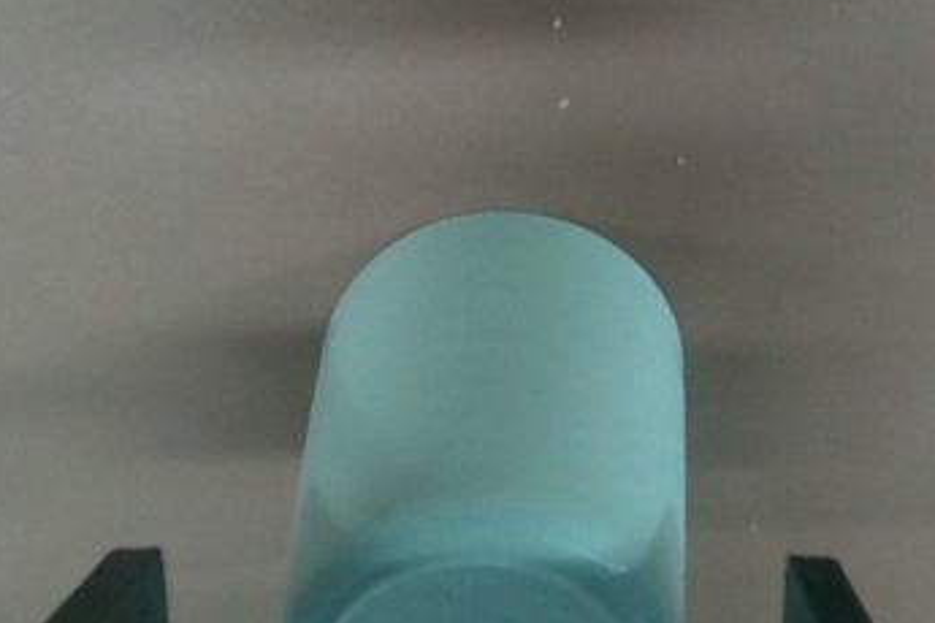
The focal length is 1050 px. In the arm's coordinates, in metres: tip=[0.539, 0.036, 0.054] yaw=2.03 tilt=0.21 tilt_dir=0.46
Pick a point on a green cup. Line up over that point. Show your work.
Green cup: pixel (486, 559)
Going straight down, the gripper lands at: (485, 580)
Offset right in the image ~ 0.003 m
Offset up in the image ~ 0.024 m
Image right, in the arm's axes = (cos(yaw), sin(yaw)) = (cos(2.03), sin(2.03)) = (-0.443, 0.896)
Image up, in the arm's axes = (-sin(yaw), cos(yaw)) = (-0.896, -0.443)
Move = offset right * image right + offset up * image up = 0.003 * (-0.443, 0.896) + 0.024 * (-0.896, -0.443) = (-0.023, -0.008) m
Goal = tip + move = (0.539, 0.036) + (-0.023, -0.008) = (0.516, 0.028) m
Length of the move = sqrt((-0.023)**2 + (-0.008)**2) = 0.024 m
Lined up before moving (within 0.02 m)? 0.024 >= 0.02, so no
